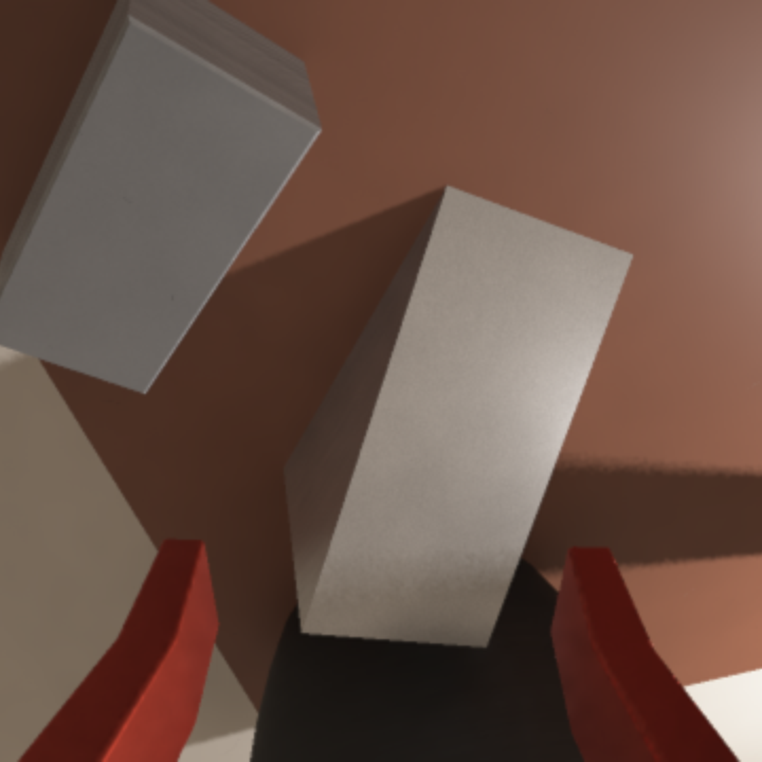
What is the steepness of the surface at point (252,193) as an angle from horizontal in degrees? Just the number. 0
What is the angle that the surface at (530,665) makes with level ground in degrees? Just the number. 81
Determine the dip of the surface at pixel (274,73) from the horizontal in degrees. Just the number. 90
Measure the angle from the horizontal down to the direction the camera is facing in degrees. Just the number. 45
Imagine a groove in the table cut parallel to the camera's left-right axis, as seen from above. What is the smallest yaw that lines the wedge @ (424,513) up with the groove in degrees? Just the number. 64
